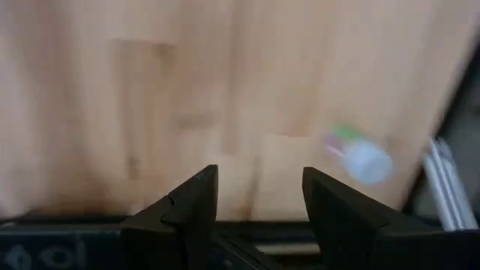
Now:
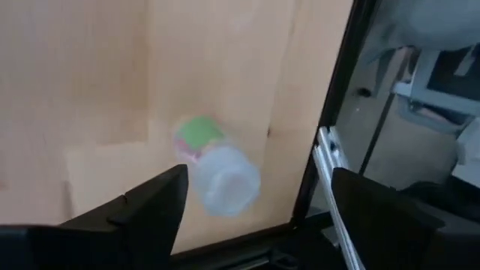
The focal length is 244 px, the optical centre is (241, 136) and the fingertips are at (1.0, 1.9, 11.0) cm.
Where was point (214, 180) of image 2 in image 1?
[360, 160]
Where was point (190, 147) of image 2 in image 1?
[341, 141]
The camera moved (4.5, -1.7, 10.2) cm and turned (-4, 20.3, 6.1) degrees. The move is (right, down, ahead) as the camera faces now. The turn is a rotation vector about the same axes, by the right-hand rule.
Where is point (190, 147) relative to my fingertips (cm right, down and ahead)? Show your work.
Match in image 1: (341, 141)
Lens distortion: small
Without the rotation = (341, 141) rotated by (4, -20.3, -6.1) degrees = (249, 119)
Parallax in x = 249 - 190 = 59 px
Pixels from centre = 249 - 241 = 8 px
Depth = (focal length * move right - pixels from centre * move ahead) / parallax = (244 * 4.5 - 8 * 10.2) / 59 = (1098 - 81.6) / 59 = 1016.4 / 59 = 17.2 cm
Right of the camera = (x - centre x) * depth / focal length = (190 - 241) * 17.2 / 244 = -3.6 cm
Down from the camera = (y - centre y) * depth / focal length = (147 - 136) * 17.2 / 244 = 0.8 cm
Offset = (right, down, depth) - fingertips = (-3.6, 0.8, 17.2) - (1.0, 1.9, 11.0) = (-4.6, -1.1, 6.2) cm
Between the fingers? no
